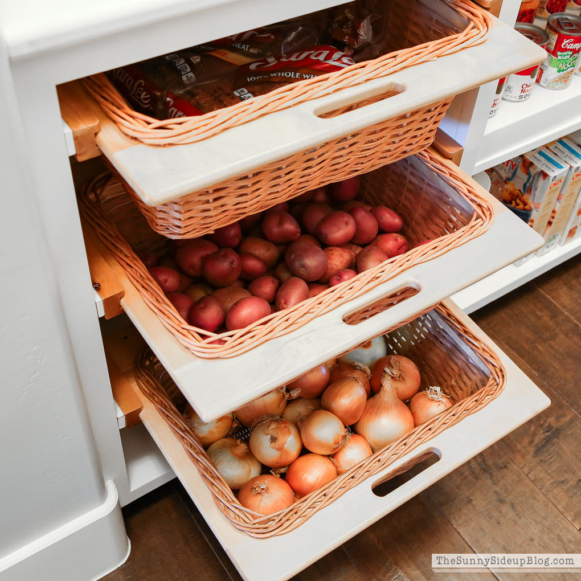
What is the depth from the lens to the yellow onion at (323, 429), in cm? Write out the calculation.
Edges: (300, 432), (347, 432)
True span across the line of sight: about 6.8 cm
Span in the image = 347 - 300 = 47 px
Focal length: about 660 px
Distance from the camera = focal length * true span / span in the image = 660 * 6.8 / 47 = 95.5 cm
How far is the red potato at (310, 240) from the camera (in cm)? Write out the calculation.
Edges: (297, 239), (321, 246)
True span across the line of sight: about 3.6 cm
Span in the image = sqrt((321 - 297)^2 + (246 - 239)^2) = 25 px
Distance from the camera = focal length * true span / span in the image = 660 * 3.6 / 25 = 95.0 cm
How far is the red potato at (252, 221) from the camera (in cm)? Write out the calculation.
Edges: (239, 224), (262, 213)
True span across the line of sight: about 3.7 cm
Span in the image = sqrt((262 - 239)^2 + (224 - 213)^2) = 25 px
Distance from the camera = focal length * true span / span in the image = 660 * 3.7 / 25 = 97.7 cm
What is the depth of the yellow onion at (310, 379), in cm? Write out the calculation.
Edges: (289, 391), (329, 371)
True span across the line of sight: about 6.8 cm
Span in the image = sqrt((329 - 289)^2 + (391 - 371)^2) = 45 px
Distance from the camera = focal length * true span / span in the image = 660 * 6.8 / 45 = 99.7 cm
